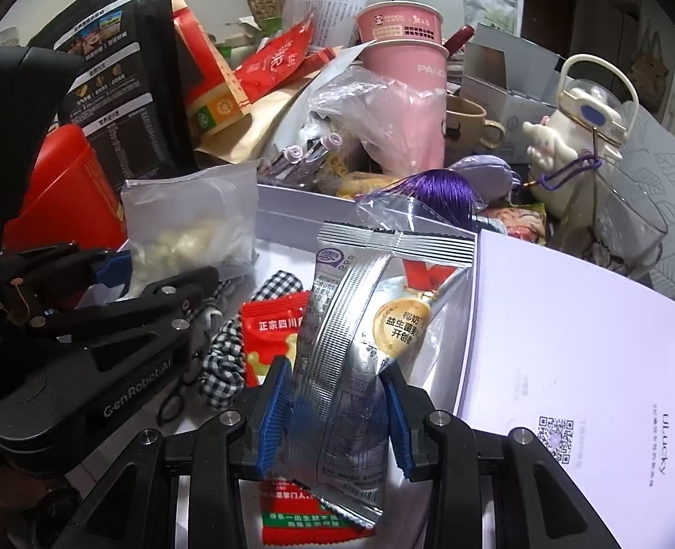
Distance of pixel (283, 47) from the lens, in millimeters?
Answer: About 252 mm
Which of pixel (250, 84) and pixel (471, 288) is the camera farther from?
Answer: Pixel (250, 84)
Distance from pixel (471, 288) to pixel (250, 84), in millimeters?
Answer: About 297 mm
